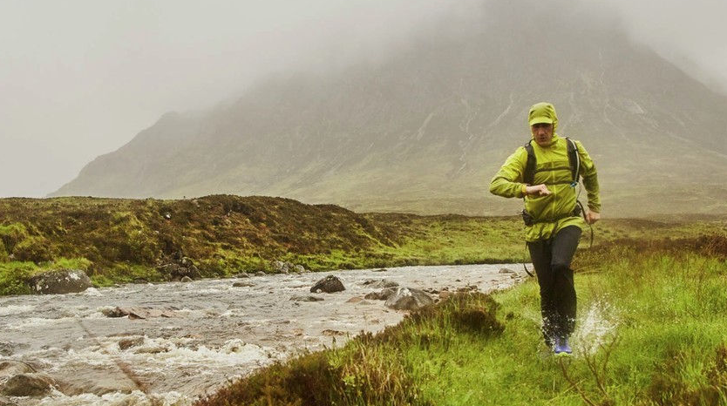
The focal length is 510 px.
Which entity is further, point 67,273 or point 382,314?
point 67,273

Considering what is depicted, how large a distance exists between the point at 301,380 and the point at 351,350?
863mm

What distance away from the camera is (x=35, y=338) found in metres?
13.0

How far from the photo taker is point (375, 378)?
4.89m

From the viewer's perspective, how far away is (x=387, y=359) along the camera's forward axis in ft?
18.0

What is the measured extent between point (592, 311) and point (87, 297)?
20.0 metres

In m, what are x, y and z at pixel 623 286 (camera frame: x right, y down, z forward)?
(4.93, 1.58, 9.53)

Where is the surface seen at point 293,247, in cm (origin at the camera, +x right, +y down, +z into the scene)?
(-531, 345, 3910)

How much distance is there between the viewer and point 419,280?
89.7 feet

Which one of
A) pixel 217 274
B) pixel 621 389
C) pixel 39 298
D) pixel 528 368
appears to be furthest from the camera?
pixel 217 274

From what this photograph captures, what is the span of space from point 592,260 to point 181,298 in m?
15.5

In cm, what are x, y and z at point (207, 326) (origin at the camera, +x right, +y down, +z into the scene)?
(-427, 339, 1409)

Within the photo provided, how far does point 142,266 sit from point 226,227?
9.10 metres

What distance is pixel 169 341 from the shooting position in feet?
39.8

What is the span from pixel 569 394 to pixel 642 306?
3.68m

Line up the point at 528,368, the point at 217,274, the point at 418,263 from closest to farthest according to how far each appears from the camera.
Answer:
the point at 528,368
the point at 217,274
the point at 418,263

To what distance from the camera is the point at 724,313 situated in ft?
21.4

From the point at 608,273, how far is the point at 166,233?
28600 millimetres

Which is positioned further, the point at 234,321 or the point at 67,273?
the point at 67,273

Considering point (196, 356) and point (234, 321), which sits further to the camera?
point (234, 321)

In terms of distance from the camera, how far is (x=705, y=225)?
5944 centimetres

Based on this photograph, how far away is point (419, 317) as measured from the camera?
8.33 m

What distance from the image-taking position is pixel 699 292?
7588 mm
